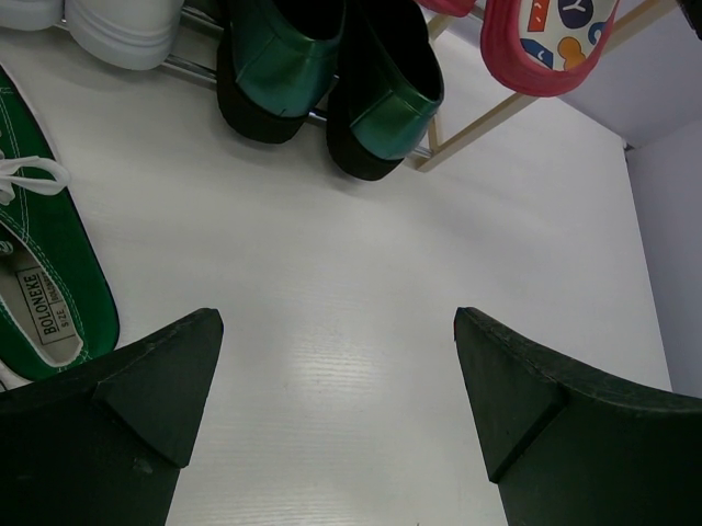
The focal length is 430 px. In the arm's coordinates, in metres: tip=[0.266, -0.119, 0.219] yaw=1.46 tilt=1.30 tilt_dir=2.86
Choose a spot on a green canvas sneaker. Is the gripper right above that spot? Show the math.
Green canvas sneaker: at (59, 322)
Spot straight below the gripper: (197, 376)
Error right in the picture ≈ -0.092 m
Error up in the picture ≈ 0.025 m
Picture right, in the arm's axes = (cos(yaw), sin(yaw)) = (cos(1.46), sin(1.46)) = (0.111, 0.994)
Picture up, in the arm's axes = (-sin(yaw), cos(yaw)) = (-0.994, 0.111)
Move = error right * picture right + error up * picture up = -0.092 * (0.111, 0.994) + 0.025 * (-0.994, 0.111) = (-0.035, -0.089) m
New position = tip + move = (0.266, -0.119) + (-0.035, -0.089) = (0.231, -0.208) m
Distance to move = sqrt((-0.035)^2 + (-0.089)^2) = 0.096 m
Lined up (within 0.02 m)? 0.096 >= 0.02, so no
